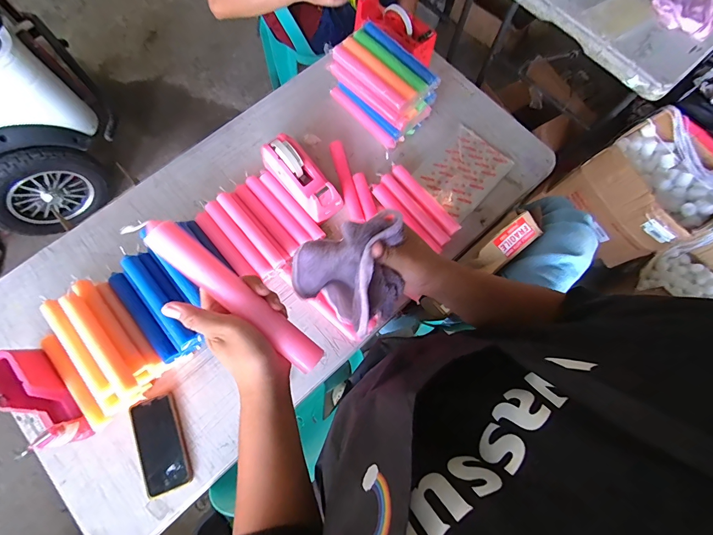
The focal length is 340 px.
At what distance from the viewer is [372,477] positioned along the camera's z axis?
0.24m

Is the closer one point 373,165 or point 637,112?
point 373,165

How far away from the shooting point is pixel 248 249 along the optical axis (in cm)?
66.6

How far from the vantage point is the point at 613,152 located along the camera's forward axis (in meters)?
1.03

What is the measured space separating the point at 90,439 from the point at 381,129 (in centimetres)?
82.8

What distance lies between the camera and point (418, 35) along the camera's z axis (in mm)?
758

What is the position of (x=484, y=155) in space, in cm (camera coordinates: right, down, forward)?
(29.1, -25.3, 77.2)

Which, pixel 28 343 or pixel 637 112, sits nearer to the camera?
pixel 28 343

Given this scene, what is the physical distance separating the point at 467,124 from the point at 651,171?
0.79 metres

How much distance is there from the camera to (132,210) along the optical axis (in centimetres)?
73.3

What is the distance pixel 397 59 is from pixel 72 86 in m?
1.24

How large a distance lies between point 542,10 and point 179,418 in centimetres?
130.0

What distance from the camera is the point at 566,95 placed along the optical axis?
127.1 cm

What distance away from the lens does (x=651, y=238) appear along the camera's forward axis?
3.503 ft

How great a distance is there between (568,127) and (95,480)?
1583mm

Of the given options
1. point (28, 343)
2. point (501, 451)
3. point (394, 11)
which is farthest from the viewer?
point (394, 11)

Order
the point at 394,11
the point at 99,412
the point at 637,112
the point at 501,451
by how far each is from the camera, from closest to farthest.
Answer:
the point at 501,451 → the point at 99,412 → the point at 394,11 → the point at 637,112

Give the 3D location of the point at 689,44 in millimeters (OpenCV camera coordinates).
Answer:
(853, -572, 873)

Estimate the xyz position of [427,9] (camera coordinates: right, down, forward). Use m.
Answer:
(0.266, -0.974, 1.284)

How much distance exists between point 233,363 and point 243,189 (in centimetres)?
51.3

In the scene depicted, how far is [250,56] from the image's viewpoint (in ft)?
5.28

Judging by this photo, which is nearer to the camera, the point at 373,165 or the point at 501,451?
the point at 501,451

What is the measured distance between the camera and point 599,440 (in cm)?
19.1
